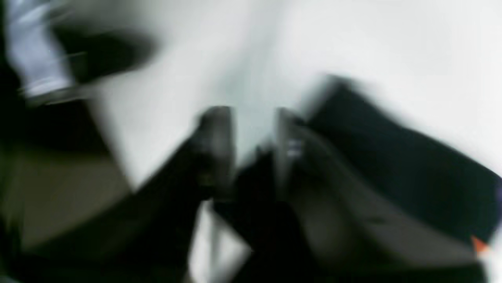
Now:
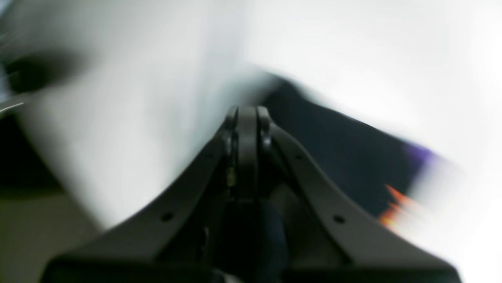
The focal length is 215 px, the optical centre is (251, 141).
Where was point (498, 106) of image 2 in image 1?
out of view
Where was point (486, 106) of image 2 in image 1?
out of view
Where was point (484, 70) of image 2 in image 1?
out of view
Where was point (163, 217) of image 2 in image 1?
on the gripper
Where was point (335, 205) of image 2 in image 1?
on the gripper
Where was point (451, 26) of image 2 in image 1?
out of view
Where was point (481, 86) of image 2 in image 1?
out of view
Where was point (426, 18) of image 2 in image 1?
out of view
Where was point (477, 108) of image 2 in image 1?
out of view
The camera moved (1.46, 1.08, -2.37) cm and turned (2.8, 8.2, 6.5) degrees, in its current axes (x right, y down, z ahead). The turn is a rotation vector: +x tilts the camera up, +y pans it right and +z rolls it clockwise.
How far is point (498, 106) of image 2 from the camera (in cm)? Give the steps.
In image 1: out of view, so can't triangulate
Depth by eye ≈ 22.4 cm
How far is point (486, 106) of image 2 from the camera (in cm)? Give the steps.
In image 1: out of view, so can't triangulate
Depth by eye ≈ 22.6 cm
